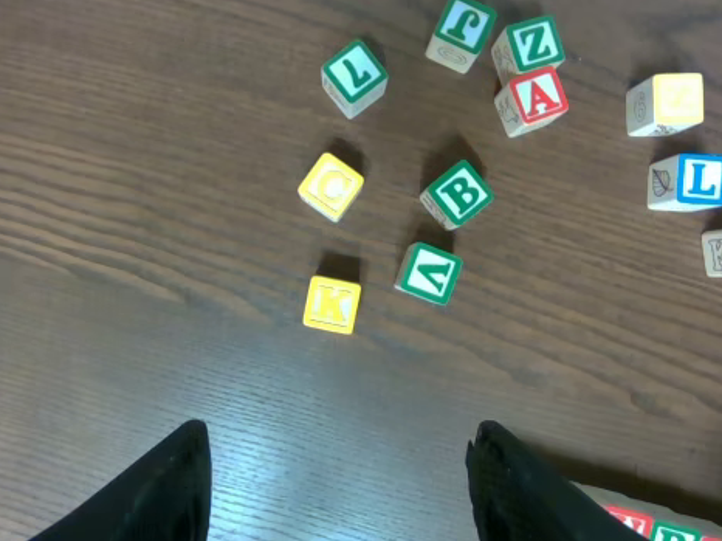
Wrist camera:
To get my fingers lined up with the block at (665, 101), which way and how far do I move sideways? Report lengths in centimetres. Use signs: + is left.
-19.8

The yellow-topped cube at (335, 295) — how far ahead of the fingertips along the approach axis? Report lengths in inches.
7.6

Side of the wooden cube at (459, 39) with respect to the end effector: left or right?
right

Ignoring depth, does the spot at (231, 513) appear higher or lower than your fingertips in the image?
lower

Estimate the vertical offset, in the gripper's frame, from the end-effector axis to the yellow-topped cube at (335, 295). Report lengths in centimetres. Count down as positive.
7.2

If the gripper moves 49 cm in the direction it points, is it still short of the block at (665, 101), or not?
no

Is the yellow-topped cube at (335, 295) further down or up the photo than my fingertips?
up

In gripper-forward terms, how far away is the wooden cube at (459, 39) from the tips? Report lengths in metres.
0.261

